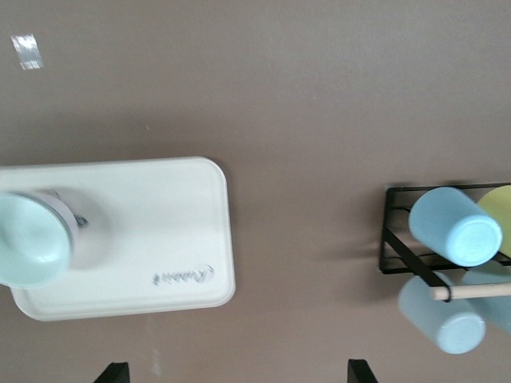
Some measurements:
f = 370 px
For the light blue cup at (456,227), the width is 6.6 cm.
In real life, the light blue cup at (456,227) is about 10.0 cm long.
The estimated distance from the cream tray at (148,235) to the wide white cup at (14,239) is 16.6 cm.
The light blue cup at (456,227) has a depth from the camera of 37.4 cm.
